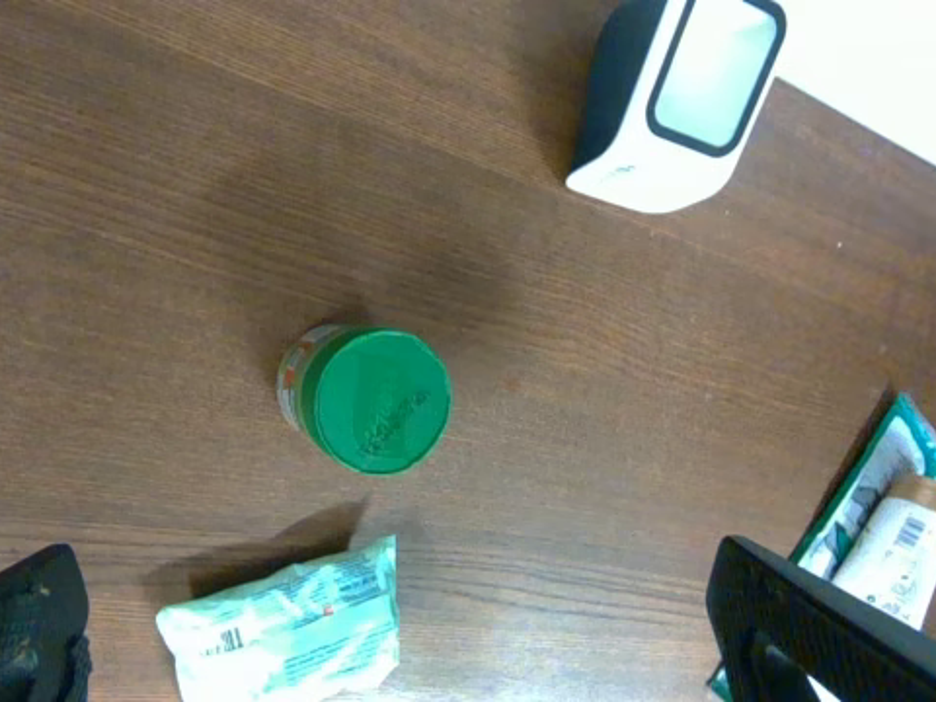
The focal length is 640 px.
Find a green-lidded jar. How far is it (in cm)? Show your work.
Pixel: (363, 373)
Endpoints: (326, 451), (405, 332)
Span in the image = sqrt((405 - 326)^2 + (451 - 332)^2) = 143 px
Real span ≈ 6.2 cm
Depth = focal length * real span / span in the image = 640 * 6.2 / 143 = 27.7 cm
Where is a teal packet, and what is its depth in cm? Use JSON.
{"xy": [903, 449], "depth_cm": 54.4}
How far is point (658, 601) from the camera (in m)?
0.465
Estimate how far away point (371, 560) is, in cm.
34.8
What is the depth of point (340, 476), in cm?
36.3
